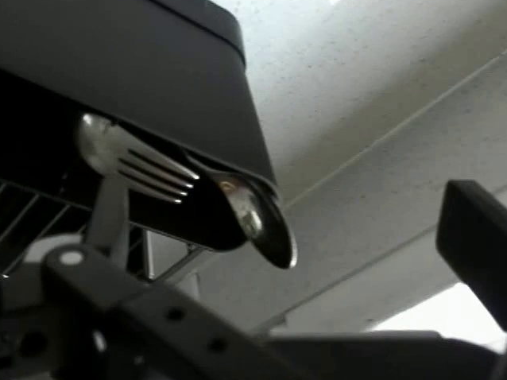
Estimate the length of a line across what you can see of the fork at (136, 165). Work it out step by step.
Actual span ≈ 5.5 cm
Edge pixels: (77, 129), (186, 197)
Span in the image = √((186 - 77)² + (197 - 129)²) = 128 px
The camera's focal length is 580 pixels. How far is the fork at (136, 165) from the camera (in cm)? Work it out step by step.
Distance = focal length · actual span / span in the image = 580 · 5.5 / 128 = 24.9 cm
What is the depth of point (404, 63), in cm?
47.8
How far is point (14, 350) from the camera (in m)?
0.112
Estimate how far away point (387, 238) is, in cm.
49.8
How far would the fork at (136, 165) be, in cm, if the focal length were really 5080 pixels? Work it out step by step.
Distance = focal length · actual span / span in the image = 5080 · 5.5 / 128 = 218.3 cm
